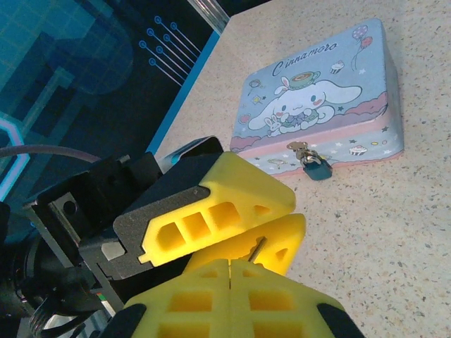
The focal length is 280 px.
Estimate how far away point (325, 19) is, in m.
0.453
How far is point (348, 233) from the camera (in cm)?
27.5
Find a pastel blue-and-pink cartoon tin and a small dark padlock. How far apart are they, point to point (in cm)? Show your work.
Pastel blue-and-pink cartoon tin: at (329, 96), depth ≈ 27.1 cm
Small dark padlock: at (315, 167), depth ≈ 30.6 cm
Gap in the image plane ≈ 6.9 cm
Depth gap = 30.6 - 27.1 = 3.5 cm
Total distance = sqrt(gap in the image plane^2 + depth gap^2) = sqrt(6.9^2 + 3.5^2) = 7.7 cm
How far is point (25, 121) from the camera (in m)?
0.546
